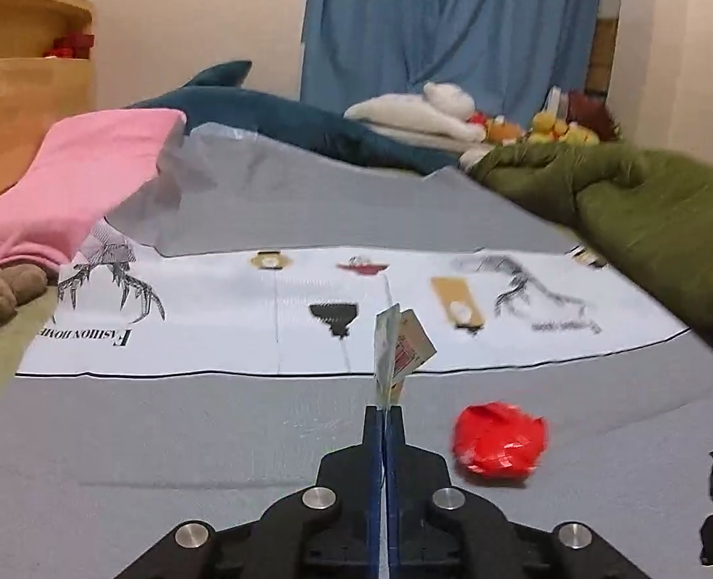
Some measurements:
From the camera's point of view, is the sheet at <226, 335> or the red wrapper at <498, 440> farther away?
I think the sheet.
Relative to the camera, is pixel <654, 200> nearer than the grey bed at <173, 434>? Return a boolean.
False
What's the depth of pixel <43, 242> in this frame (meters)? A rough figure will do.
The camera is 0.45 m from pixel <43, 242>.
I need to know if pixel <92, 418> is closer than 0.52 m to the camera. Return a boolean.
True
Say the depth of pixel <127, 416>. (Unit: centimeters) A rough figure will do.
Around 29 cm.
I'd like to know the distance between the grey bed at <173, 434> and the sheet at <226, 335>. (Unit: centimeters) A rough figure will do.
They're about 14 cm apart.
